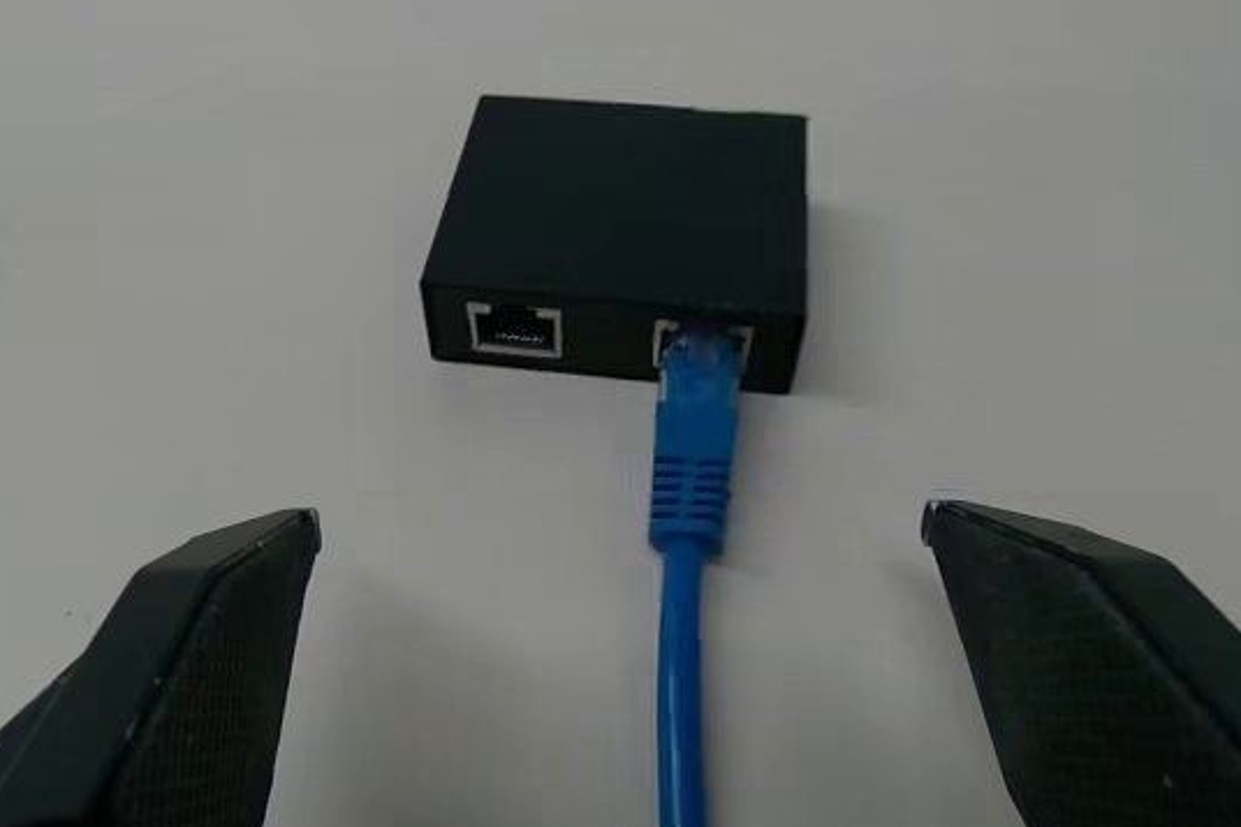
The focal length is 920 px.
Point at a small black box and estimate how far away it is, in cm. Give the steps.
Pixel: (605, 223)
Edge pixels: (441, 226), (805, 256)
Size in pixels = sqrt((805 - 441)^2 + (256 - 226)^2) = 365 px
Actual size: about 5.4 cm
Depth = focal length * actual size / size in pixels = 920 * 5.4 / 365 = 13.6 cm
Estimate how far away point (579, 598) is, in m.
0.125
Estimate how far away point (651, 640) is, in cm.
12.1
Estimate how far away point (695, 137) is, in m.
0.146
